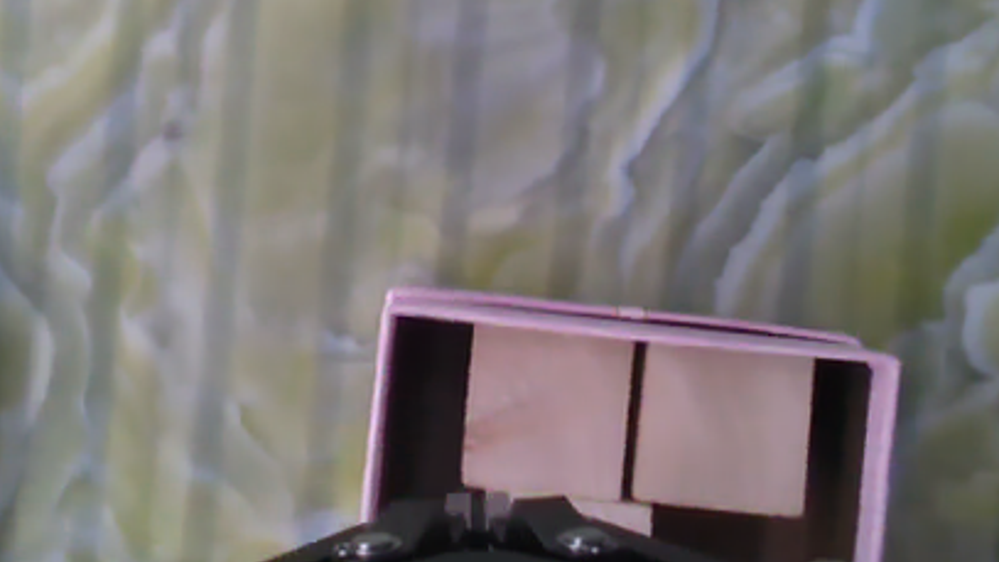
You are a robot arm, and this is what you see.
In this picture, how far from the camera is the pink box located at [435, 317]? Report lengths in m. 0.315 meters
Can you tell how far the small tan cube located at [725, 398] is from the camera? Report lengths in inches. 12.8 inches
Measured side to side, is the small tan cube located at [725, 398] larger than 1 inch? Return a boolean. true
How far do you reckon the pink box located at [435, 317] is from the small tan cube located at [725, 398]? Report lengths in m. 0.089 meters
